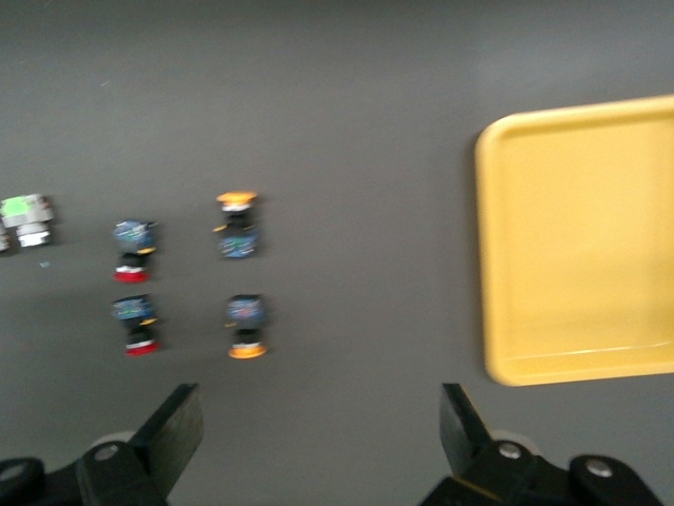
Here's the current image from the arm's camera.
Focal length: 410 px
point [489, 484] vs point [374, 53] closest: point [489, 484]
distance from point [295, 397] to point [50, 103]: 494 mm
point [489, 484] ↔ point [250, 264] distance: 470 mm
point [582, 158] vs point [295, 397] closest: point [582, 158]
direct distance point [374, 53]–point [582, 158]: 278 mm
depth at point [50, 103]: 504 mm
